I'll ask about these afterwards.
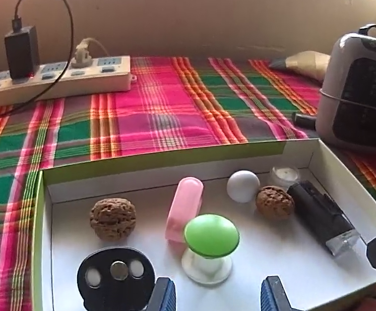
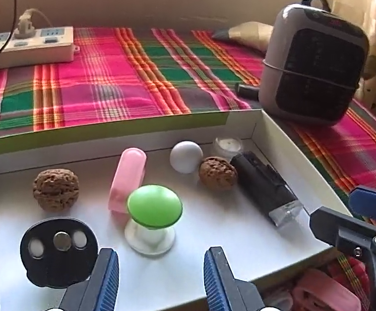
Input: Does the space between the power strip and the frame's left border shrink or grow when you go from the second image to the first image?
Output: grow
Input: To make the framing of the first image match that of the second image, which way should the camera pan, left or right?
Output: right
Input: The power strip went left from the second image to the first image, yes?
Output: no
